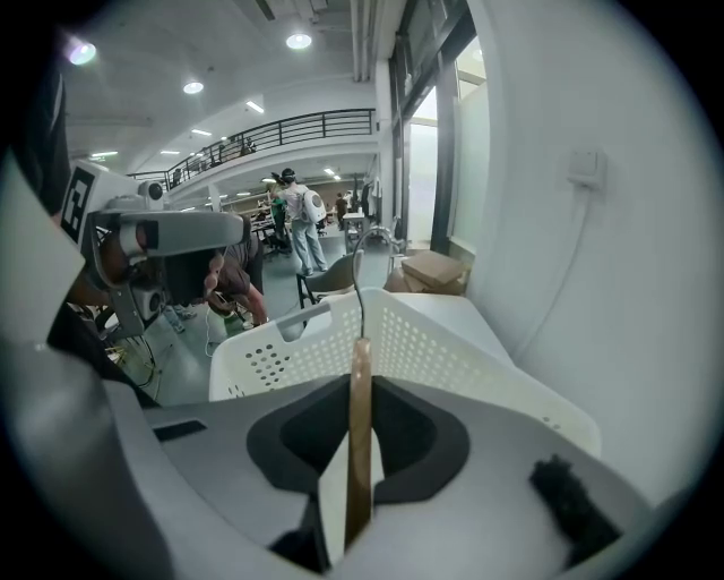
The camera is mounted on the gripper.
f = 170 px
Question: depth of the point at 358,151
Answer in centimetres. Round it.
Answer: 373 centimetres

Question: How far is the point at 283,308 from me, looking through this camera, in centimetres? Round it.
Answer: 198 centimetres

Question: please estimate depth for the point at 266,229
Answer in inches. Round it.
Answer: 132 inches

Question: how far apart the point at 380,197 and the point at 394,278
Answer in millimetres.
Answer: 3330 millimetres

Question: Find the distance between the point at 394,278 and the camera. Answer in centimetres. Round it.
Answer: 104 centimetres

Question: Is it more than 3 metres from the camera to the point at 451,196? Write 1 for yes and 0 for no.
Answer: 0

